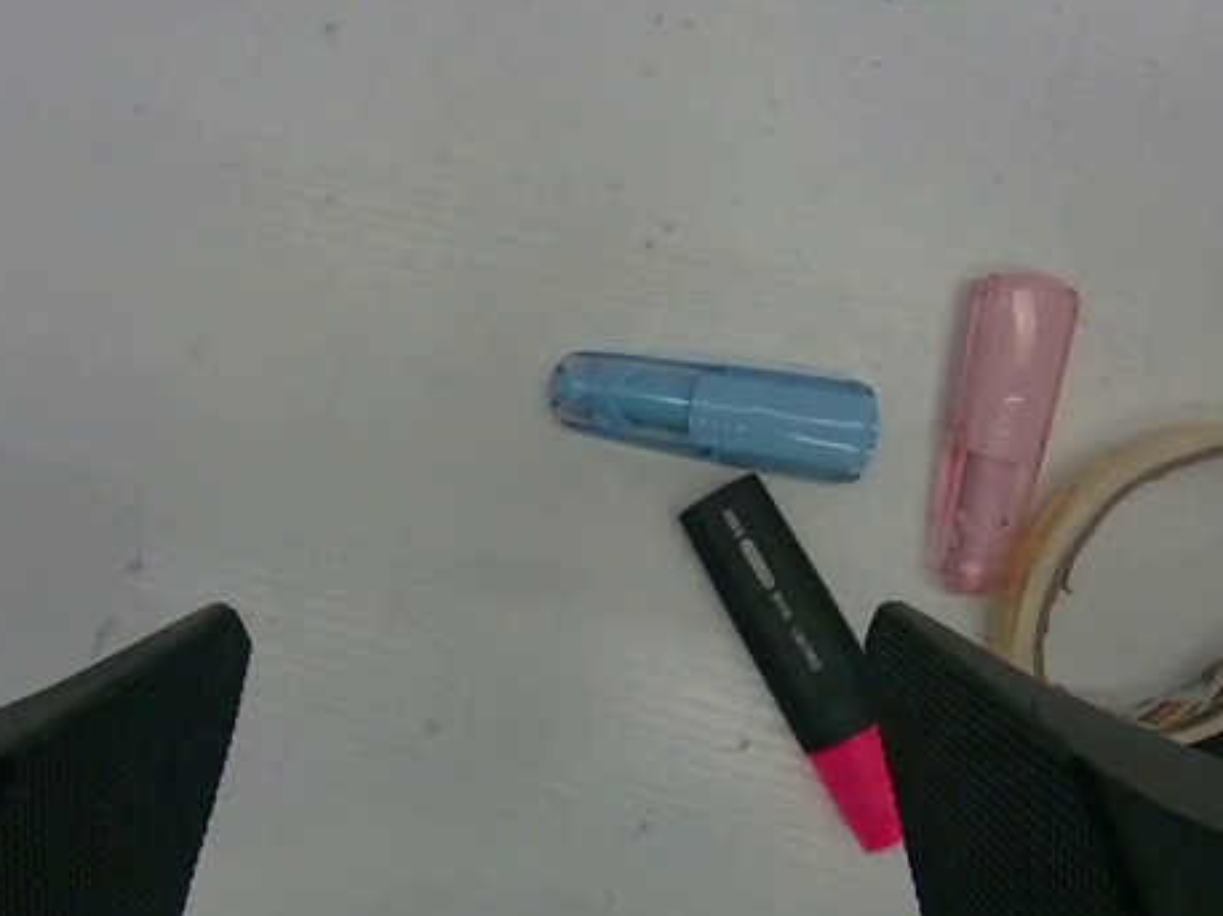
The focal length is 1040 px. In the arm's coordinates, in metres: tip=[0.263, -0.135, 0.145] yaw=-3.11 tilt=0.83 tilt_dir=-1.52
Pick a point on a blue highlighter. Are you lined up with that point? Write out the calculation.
Blue highlighter: at (714, 415)
Going straight down, the gripper lands at: (572, 598)
Gap right in the picture ≈ 0.037 m
Gap up in the picture ≈ 0.048 m
Picture right, in the arm's axes = (cos(yaw), sin(yaw)) = (cos(-3.11), sin(-3.11)) = (-1.000, -0.032)
Picture up, in the arm's axes = (-sin(yaw), cos(yaw)) = (0.032, -1.000)
Move = gap right × picture right + gap up × picture up = 0.037 × (-1.000, -0.032) + 0.048 × (0.032, -1.000) = (-0.035, -0.049) m
New position = tip + move = (0.263, -0.135) + (-0.035, -0.049) = (0.228, -0.184) m
Distance to move = √((-0.035)² + (-0.049)²) = 0.060 m
Lined up (within 0.02 m)? 0.060 ≥ 0.02, so no
